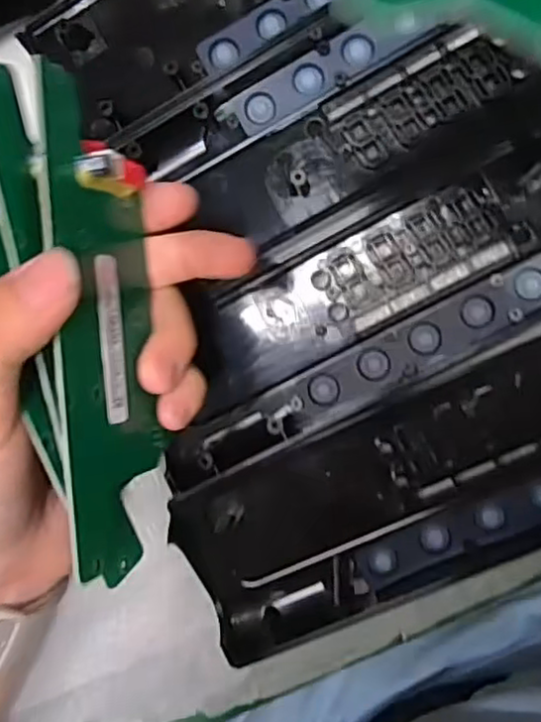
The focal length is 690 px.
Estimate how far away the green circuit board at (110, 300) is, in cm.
20.0
